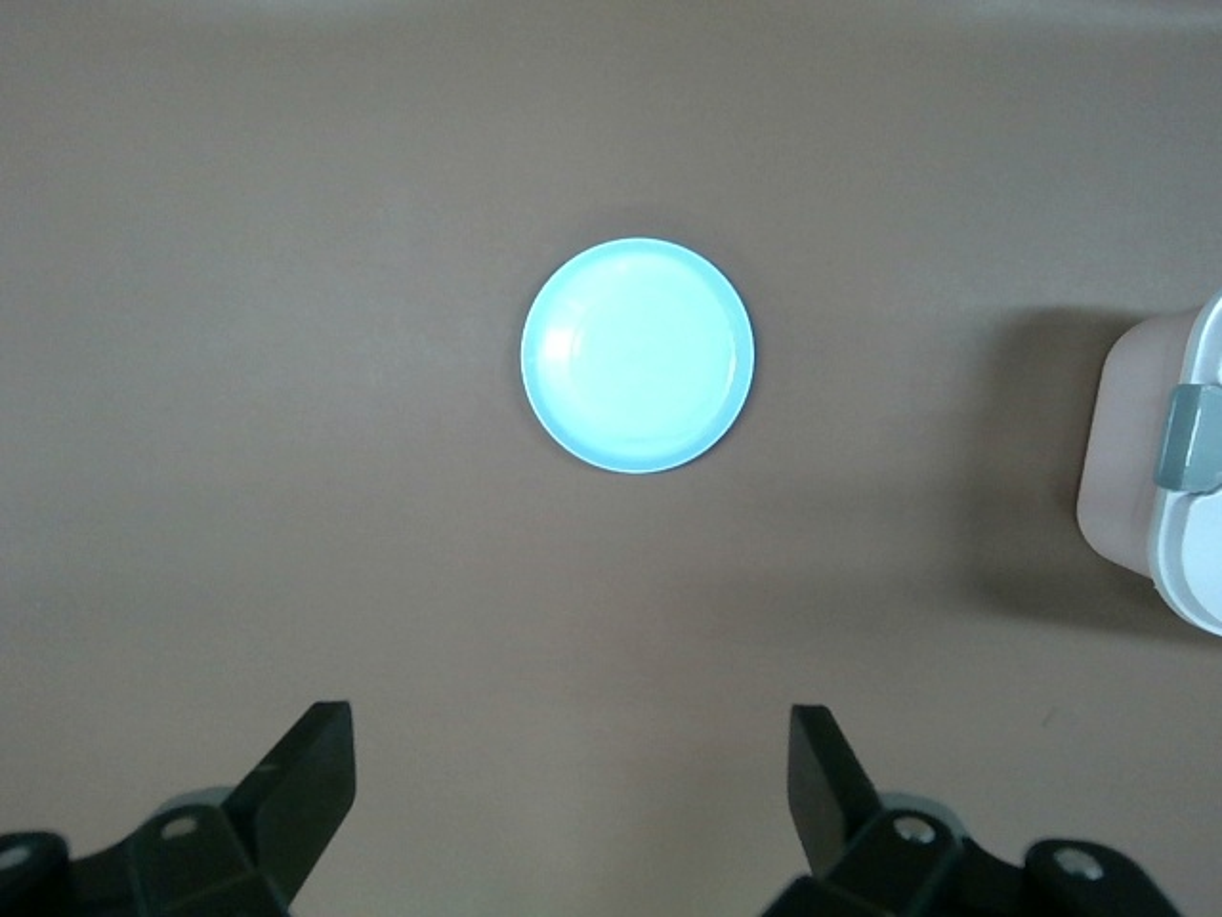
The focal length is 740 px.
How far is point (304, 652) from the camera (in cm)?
64.3
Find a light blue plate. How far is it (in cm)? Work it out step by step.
Position in the image: (638, 344)
Endpoints: (637, 239), (637, 472)
Apparent size = 472 − 239 = 233 px
Real size ≈ 18.6 cm
Distance from the camera = focal length × real size / apparent size = 740 × 18.6 / 233 = 59.1 cm
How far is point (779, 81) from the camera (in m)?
0.585
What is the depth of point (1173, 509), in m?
0.452
